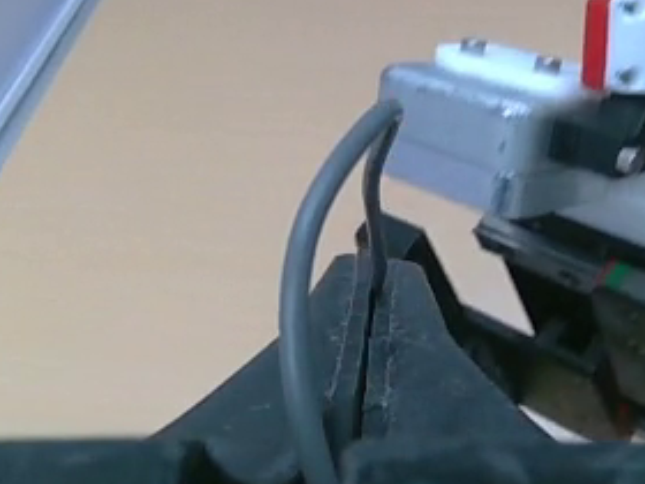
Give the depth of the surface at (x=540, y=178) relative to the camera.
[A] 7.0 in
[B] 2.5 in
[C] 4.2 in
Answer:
A
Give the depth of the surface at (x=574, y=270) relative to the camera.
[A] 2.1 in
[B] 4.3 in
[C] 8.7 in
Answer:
C
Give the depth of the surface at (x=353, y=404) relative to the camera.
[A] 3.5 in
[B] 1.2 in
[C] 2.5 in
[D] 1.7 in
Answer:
A
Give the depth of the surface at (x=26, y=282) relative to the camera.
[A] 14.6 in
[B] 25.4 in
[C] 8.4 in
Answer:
B
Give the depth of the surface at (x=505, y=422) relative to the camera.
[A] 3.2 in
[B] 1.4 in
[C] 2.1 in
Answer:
A
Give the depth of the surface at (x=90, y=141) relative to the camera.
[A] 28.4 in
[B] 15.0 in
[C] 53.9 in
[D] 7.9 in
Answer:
A
